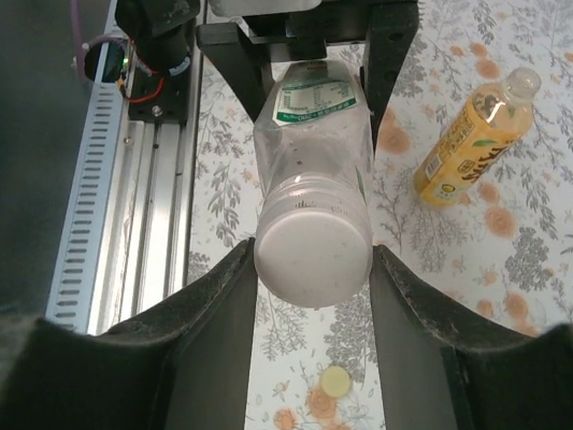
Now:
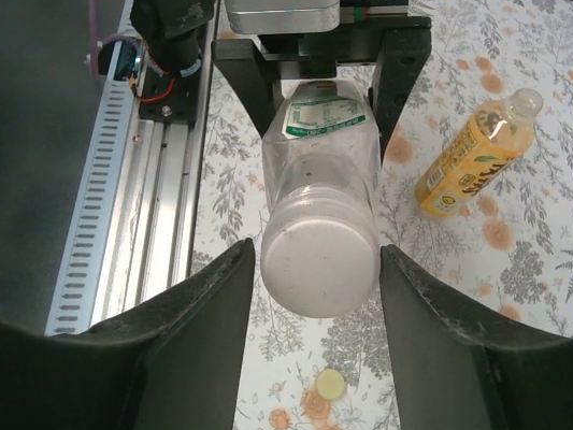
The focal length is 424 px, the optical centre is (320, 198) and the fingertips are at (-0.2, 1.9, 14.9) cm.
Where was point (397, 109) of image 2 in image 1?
[388, 86]
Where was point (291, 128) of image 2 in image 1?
[282, 114]
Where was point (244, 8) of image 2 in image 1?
out of view
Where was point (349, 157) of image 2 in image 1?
[341, 142]
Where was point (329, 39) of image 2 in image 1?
[315, 18]
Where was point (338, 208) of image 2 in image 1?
[330, 198]
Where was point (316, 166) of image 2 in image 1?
[307, 153]
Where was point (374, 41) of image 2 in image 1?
[361, 18]
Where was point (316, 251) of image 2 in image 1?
[309, 244]
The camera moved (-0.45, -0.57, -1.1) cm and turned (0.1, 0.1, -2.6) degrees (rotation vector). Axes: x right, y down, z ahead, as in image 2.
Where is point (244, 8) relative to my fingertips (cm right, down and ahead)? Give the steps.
In image 1: out of view, so can't triangulate
Estimated depth ≈ 14.9 cm
Right of the camera = (x - centre x) × depth / focal length = (244 - 320) × 14.9 / 424 = -2.7 cm
Down from the camera = (y - centre y) × depth / focal length = (8 - 198) × 14.9 / 424 = -6.7 cm
From the fingertips = (right, down, depth) - fingertips = (-2.7, -6.7, 14.9) - (-0.2, 1.9, 14.9) = (-2.5, -8.6, 0.0) cm
Between the fingers? no
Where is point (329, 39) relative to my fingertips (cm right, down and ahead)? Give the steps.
In image 1: (315, 18)
Lens distortion: small
Without the rotation = (315, 18) rotated by (-0.1, -0.1, 2.6) degrees = (322, 19)
Disparity in y = 19 - 39 = -20 px
Pixels from centre = 19 - 198 = -179 px
Depth = (focal length × move down - pixels from centre × move ahead) / disparity = (424 × (-0.57) - (-179) × (-1.1)) / (-20) = (-241.68 - 196.9) / (-20) = -438.58 / (-20) = 21.9 cm
Right of the camera = (x - centre x) × depth / focal length = (329 - 320) × 21.9 / 424 = 0.5 cm
Down from the camera = (y - centre y) × depth / focal length = (39 - 198) × 21.9 / 424 = -8.2 cm
From the fingertips = (right, down, depth) - fingertips = (0.5, -8.2, 21.9) - (-0.2, 1.9, 14.9) = (0.7, -10.1, 7.0) cm
Between the fingers? no
